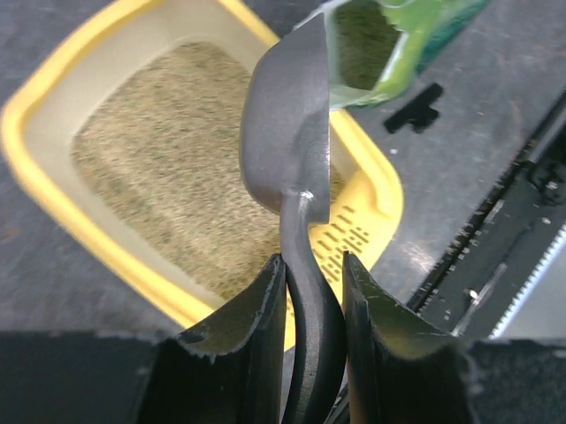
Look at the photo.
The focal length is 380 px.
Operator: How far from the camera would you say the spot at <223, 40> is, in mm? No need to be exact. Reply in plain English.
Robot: Estimated at 461mm.
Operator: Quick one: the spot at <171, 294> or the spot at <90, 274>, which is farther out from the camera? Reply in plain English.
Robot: The spot at <90, 274> is the more distant one.
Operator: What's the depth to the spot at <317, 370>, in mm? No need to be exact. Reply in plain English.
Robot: 108mm, roughly.
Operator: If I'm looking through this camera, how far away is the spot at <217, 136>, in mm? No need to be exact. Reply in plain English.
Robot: About 474mm.
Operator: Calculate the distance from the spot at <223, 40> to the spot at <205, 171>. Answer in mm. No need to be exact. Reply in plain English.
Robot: Around 158mm.
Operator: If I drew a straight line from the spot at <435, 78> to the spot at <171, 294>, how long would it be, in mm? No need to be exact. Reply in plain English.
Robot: About 446mm apart.
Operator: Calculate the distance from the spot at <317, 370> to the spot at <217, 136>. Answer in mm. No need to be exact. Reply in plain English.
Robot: About 400mm apart.
